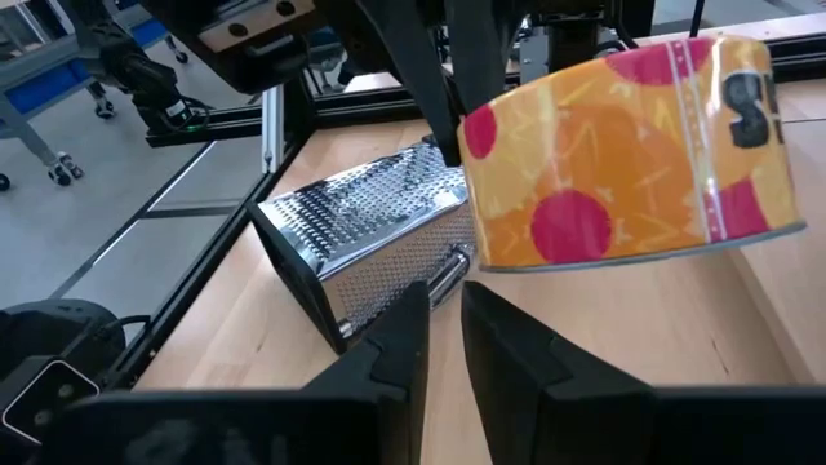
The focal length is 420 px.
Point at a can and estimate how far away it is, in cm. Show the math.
Pixel: (620, 154)
Opposite edges: (610, 55), (645, 258)
Span in pixels = √((645 - 610)² + (258 - 55)²) = 206 px
Actual span ≈ 3.3 cm
Distance from the camera = focal length × actual span / span in pixels = 420 × 3.3 / 206 = 6.7 cm
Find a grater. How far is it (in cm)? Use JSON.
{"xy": [374, 233], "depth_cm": 28.8}
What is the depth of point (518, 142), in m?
0.08
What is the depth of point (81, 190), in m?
2.41
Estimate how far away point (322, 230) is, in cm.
29.2
